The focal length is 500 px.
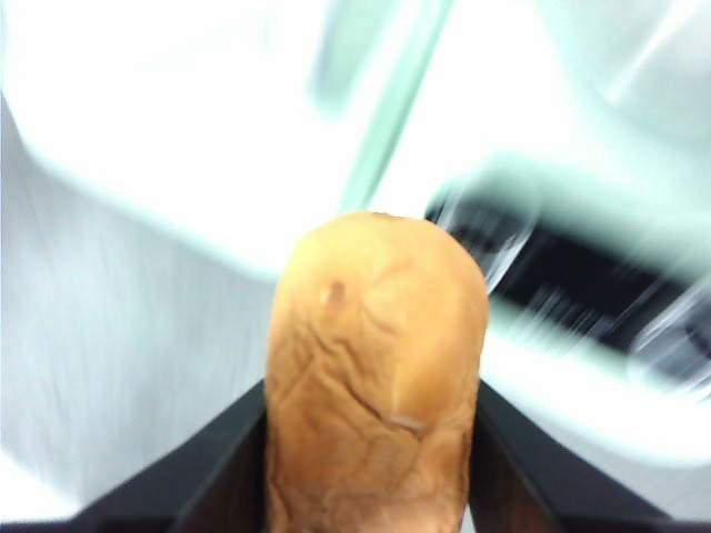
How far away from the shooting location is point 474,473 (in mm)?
99

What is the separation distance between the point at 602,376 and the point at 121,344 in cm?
27.0

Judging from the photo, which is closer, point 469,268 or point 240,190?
point 469,268

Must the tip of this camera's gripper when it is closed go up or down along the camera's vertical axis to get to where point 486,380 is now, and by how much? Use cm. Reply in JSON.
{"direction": "down", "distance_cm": 3.0}

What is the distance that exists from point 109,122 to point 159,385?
0.166 meters

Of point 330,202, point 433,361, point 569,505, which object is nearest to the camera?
point 569,505

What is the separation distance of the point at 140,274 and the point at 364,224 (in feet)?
0.803

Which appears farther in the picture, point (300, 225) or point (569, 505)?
point (300, 225)

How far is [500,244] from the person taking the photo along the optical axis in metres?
0.189

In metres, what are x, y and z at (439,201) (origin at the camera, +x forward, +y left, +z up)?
(0.195, -0.029, 0.025)

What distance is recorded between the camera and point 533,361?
20.6 cm

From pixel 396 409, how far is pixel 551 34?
0.531 ft

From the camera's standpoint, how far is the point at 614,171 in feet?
0.626

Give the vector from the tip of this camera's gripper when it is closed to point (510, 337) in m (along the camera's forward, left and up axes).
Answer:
(0.084, -0.059, 0.000)

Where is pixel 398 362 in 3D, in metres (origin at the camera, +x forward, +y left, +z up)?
(0.091, -0.006, -0.018)

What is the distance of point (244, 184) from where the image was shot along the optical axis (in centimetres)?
19.8

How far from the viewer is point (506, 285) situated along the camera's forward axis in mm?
203

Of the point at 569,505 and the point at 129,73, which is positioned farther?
the point at 129,73

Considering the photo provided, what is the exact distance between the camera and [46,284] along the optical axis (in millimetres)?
324

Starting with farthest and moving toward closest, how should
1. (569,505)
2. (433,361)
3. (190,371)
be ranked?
(190,371) > (433,361) > (569,505)

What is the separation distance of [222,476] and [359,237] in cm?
5.0

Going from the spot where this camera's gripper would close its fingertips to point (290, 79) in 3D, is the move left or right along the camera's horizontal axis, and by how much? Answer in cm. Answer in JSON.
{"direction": "left", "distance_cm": 2.8}

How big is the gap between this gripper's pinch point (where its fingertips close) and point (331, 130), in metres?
0.100

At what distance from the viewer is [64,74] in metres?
0.212

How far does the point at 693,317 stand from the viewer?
0.185 meters

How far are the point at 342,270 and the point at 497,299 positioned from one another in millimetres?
123

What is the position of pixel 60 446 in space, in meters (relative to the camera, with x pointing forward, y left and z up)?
(0.325, 0.196, -0.118)
